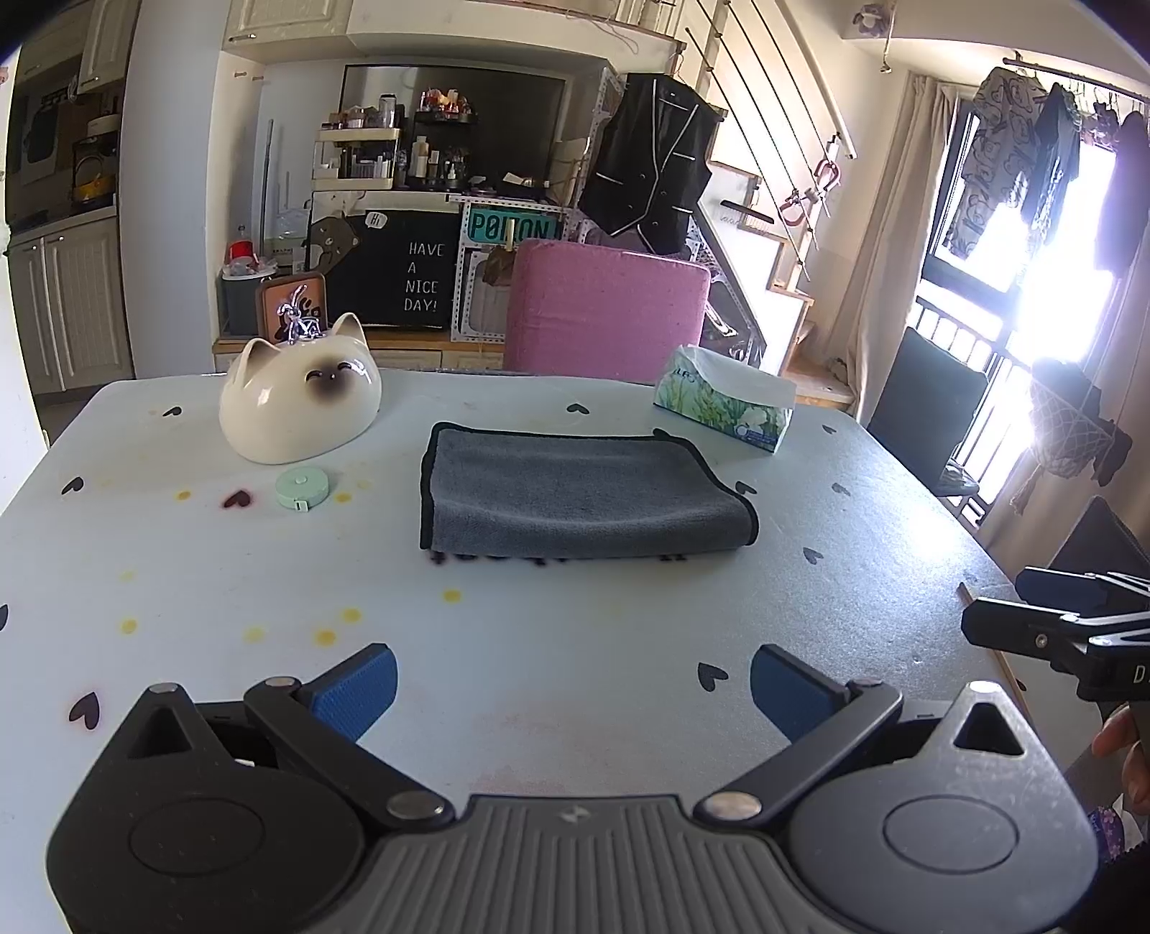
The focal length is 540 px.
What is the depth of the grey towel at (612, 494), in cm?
48.2
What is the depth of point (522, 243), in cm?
166.3
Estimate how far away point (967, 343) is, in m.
2.07
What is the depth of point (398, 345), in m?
1.92
